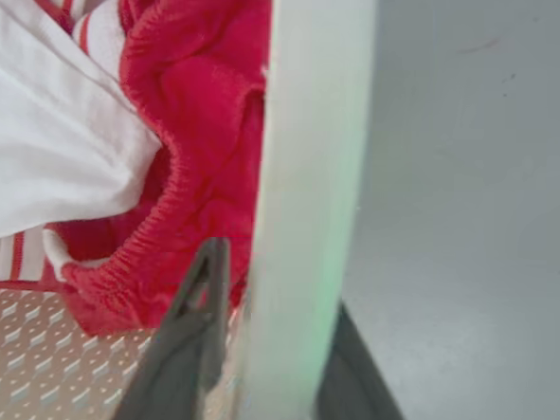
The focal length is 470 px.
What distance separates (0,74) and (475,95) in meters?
0.197

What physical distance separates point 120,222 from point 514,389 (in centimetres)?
22.4

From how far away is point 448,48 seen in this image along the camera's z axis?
0.709 ft

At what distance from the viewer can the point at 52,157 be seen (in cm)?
16.2

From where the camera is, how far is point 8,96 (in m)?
0.158

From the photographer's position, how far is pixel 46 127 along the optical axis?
0.160 meters

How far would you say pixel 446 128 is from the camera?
225 mm

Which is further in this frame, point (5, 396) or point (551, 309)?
point (551, 309)

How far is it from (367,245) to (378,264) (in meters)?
0.013

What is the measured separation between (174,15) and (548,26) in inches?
6.48

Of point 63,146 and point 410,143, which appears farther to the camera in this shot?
point 410,143

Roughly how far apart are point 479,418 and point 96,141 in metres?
0.248

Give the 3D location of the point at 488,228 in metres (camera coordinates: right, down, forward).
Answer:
(0.102, 0.009, 0.235)

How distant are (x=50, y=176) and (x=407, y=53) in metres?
0.163

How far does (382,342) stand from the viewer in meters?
0.257

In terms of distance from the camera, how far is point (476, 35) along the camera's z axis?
8.41 inches

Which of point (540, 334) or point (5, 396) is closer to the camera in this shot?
point (5, 396)

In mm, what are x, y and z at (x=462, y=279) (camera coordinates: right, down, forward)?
(92, 35, 243)

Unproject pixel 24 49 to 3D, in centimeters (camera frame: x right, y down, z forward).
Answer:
(-9.0, -5.6, 15.7)

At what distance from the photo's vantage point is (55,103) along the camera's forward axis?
0.520ft

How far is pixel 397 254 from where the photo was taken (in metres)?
0.243
